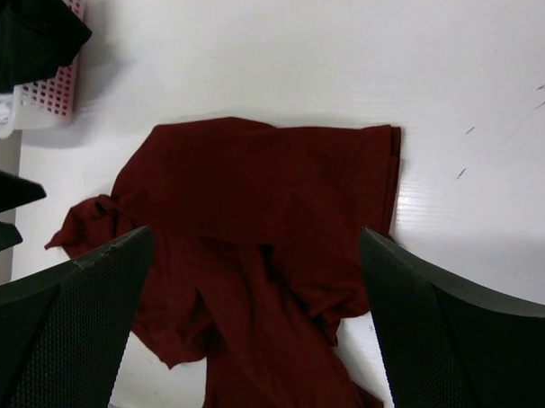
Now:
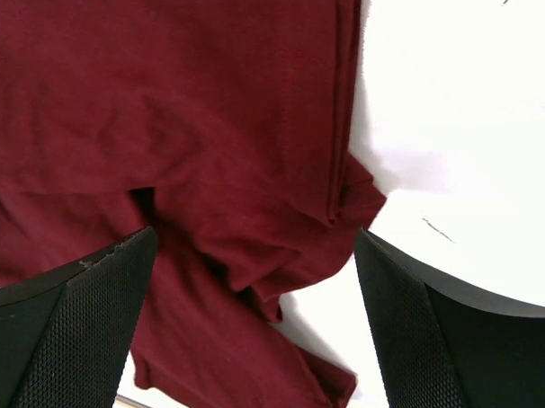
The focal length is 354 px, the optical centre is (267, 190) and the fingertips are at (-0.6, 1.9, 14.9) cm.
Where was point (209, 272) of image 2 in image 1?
[296, 304]
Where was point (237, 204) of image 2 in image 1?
[319, 262]
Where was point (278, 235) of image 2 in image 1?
[344, 280]
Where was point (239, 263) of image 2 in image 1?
[316, 297]
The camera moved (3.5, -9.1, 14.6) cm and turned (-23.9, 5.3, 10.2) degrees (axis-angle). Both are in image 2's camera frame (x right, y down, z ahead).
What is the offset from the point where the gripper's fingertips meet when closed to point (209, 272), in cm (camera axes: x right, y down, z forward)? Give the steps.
Match in image 1: (296, 304)
Lens distortion: small
With the camera's turn undone = (296, 304) rotated by (23.9, -5.3, -10.2) degrees = (268, 149)
Disparity in y = 149 - 272 = -123 px
Pixels from centre = 149 - 190 = -41 px
Depth = (focal length * move down - pixels from centre * move ahead) / disparity = (354 * (-9.1) - (-41) * 14.6) / (-123) = (-3221.4 - (-598.6)) / (-123) = -2622.8 / (-123) = 21.3 cm
Right of the camera = (x - centre x) * depth / focal length = (209 - 267) * 21.3 / 354 = -3.5 cm
Down from the camera = (y - centre y) * depth / focal length = (272 - 190) * 21.3 / 354 = 4.9 cm
From the fingertips = (right, down, depth) - fingertips = (-3.5, 4.9, 21.3) - (-0.6, 1.9, 14.9) = (-2.9, 3.0, 6.4) cm
Would closing now pinch that exact spot? no
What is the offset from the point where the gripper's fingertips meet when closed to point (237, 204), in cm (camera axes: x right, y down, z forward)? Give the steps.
Match in image 1: (319, 262)
Lens distortion: small
With the camera's turn undone = (319, 262) rotated by (23.9, -5.3, -10.2) degrees = (284, 105)
Disparity in y = 105 - 204 = -99 px
Pixels from centre = 105 - 190 = -85 px
Depth = (focal length * move down - pixels from centre * move ahead) / disparity = (354 * (-9.1) - (-85) * 14.6) / (-99) = (-3221.4 - (-1241)) / (-99) = -1980.4 / (-99) = 20.0 cm
Right of the camera = (x - centre x) * depth / focal length = (237 - 267) * 20.0 / 354 = -1.7 cm
Down from the camera = (y - centre y) * depth / focal length = (204 - 190) * 20.0 / 354 = 0.8 cm
From the fingertips = (right, down, depth) - fingertips = (-1.7, 0.8, 20.0) - (-0.6, 1.9, 14.9) = (-1.1, -1.1, 5.1) cm
Would closing now pinch that exact spot? no
